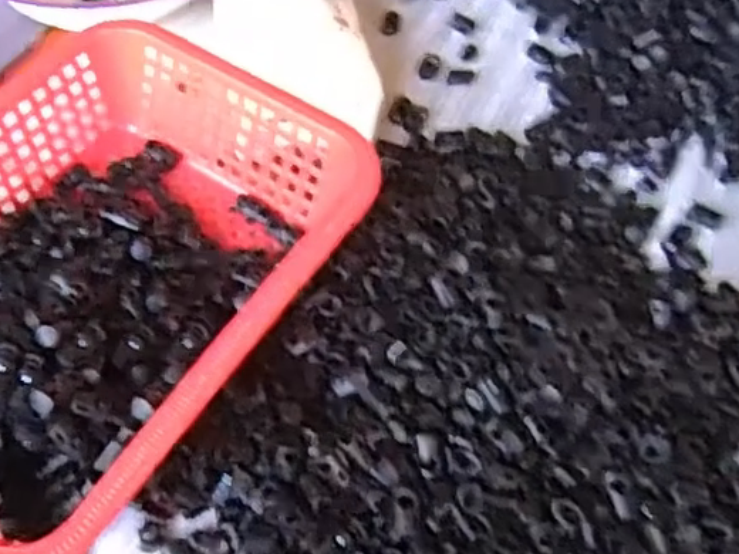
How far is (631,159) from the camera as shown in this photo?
0.60m

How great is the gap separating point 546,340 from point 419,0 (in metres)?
0.32

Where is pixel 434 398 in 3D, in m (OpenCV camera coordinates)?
(0.028, 0.059, 0.453)

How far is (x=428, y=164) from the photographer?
0.57 metres

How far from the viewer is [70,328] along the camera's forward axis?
41.6 cm

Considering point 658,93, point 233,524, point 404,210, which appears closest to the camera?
point 233,524

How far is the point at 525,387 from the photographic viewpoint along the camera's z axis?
455mm

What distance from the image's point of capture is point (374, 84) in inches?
22.10

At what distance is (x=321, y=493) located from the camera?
0.42 meters

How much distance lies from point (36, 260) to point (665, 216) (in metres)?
0.38

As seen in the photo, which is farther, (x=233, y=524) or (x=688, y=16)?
(x=688, y=16)

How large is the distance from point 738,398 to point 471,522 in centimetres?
15.0

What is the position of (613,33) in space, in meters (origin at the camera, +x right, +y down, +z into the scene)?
(0.169, -0.178, 0.646)

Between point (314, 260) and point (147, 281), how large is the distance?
0.10m

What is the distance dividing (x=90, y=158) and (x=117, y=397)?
196 mm

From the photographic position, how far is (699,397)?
1.517 ft

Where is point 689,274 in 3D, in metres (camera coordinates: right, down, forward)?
(0.176, -0.005, 0.542)

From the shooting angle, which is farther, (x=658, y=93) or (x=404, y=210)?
(x=658, y=93)

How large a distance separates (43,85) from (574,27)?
1.288ft

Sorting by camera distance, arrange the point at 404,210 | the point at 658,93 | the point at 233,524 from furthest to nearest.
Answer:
the point at 658,93, the point at 404,210, the point at 233,524

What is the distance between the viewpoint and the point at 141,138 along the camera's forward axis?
1.831 ft

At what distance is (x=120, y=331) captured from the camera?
427mm
